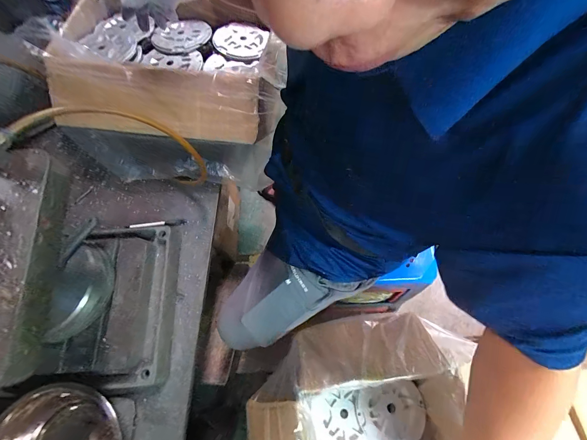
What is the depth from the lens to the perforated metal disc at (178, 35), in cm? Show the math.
Edge pixels: (153, 46), (211, 27)
Physical span across the view ~ 14.0 cm
Span in pixels = sqrt((211 - 153)**2 + (46 - 27)**2) = 61 px
Focal length ~ 270 px
Depth = focal length * physical span / span in pixels = 270 * 14.0 / 61 = 62.0 cm
